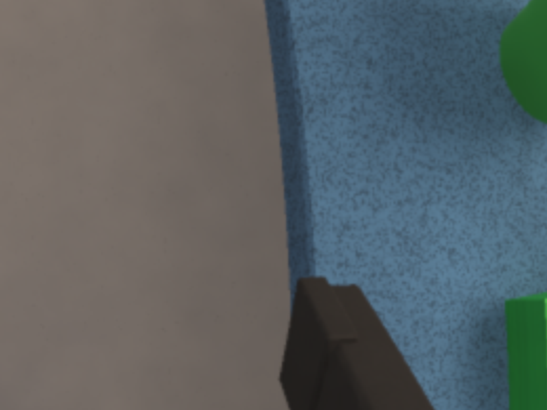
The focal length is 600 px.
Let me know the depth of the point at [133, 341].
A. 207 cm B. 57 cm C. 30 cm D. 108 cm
D
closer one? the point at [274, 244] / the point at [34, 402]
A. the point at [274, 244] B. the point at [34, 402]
B
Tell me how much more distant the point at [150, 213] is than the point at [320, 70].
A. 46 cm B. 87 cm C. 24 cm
B
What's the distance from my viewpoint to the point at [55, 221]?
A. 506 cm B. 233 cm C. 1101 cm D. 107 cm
D
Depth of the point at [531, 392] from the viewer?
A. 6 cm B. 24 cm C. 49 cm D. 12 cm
B
